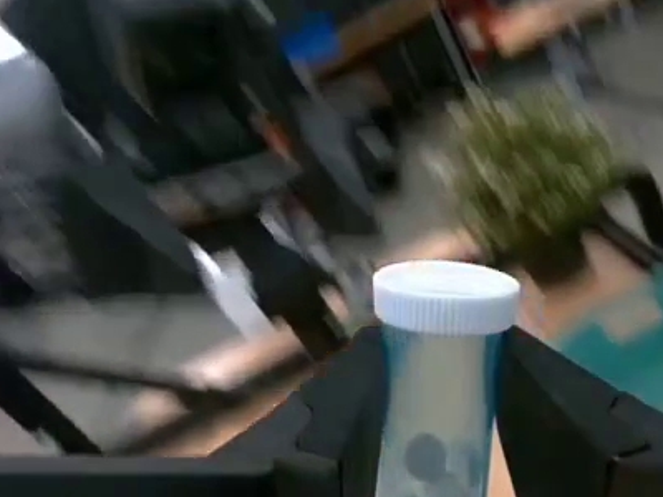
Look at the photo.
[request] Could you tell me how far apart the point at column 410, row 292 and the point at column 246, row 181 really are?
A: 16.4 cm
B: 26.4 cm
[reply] A
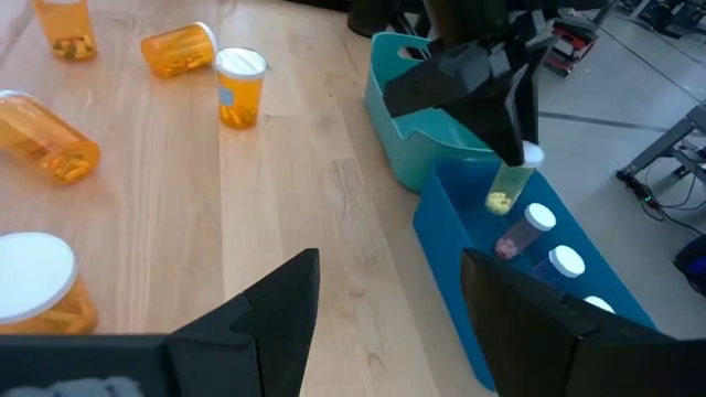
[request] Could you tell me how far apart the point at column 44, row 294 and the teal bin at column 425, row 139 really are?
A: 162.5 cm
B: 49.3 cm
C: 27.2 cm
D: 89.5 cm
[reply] C
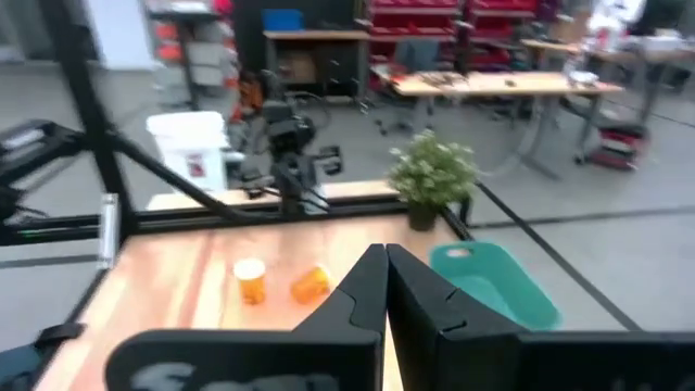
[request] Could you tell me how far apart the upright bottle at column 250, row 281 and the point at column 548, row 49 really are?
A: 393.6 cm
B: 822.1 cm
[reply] A
